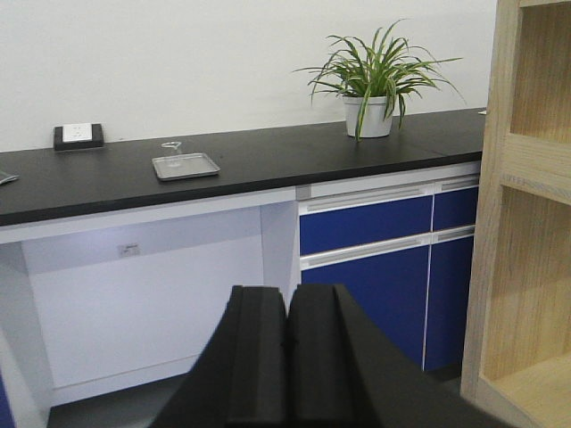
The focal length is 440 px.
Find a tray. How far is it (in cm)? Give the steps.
Location: (189, 165)
Edges: (155, 170), (214, 162)
Span in pixels = sqrt((214 - 155)**2 + (170 - 162)**2) = 60 px
True span ~ 15.0 cm
Distance from the camera = focal length * true span / span in pixels = 440 * 15.0 / 60 = 110.0 cm
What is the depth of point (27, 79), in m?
1.461
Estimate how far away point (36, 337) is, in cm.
124.5
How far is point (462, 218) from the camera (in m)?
1.271
